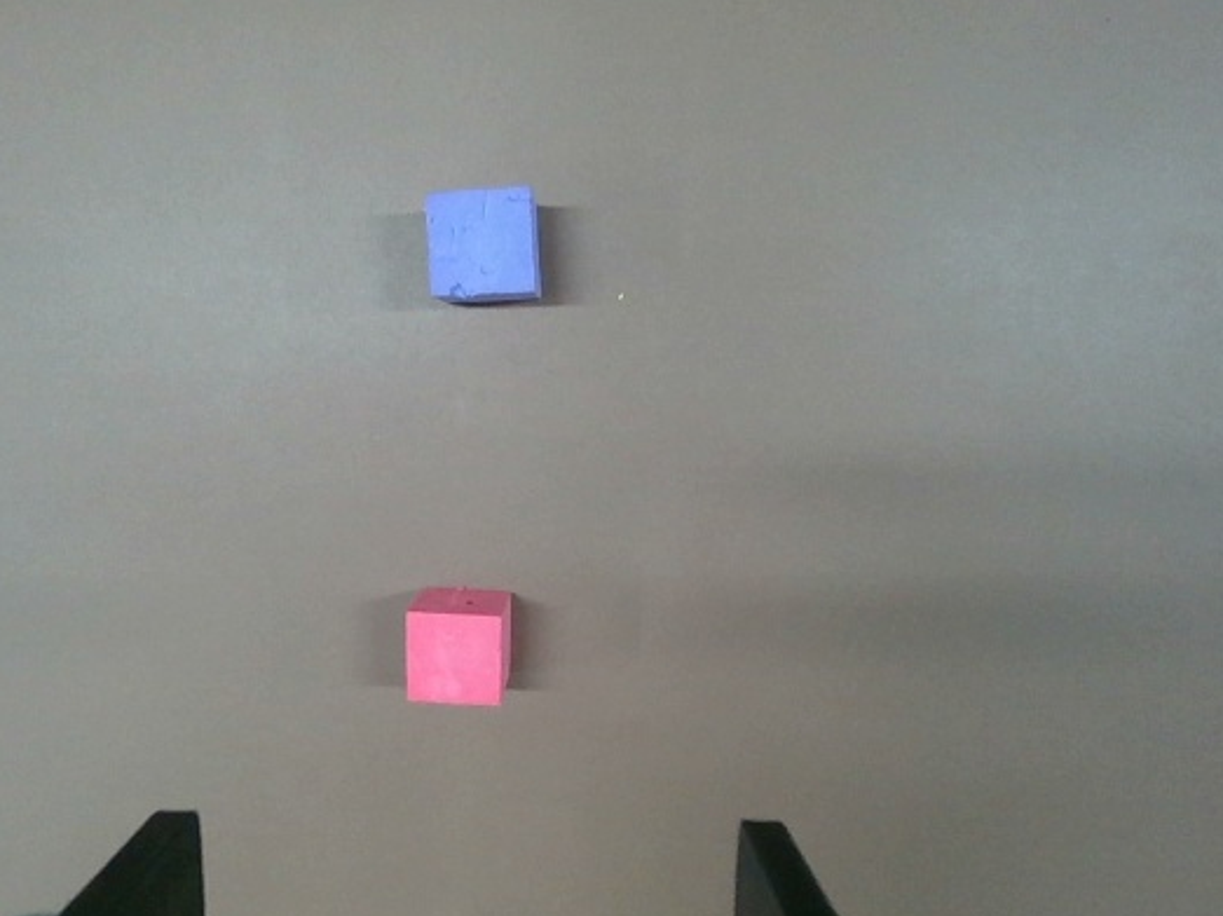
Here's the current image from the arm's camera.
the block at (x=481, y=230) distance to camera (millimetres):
519
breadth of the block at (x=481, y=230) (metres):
0.06
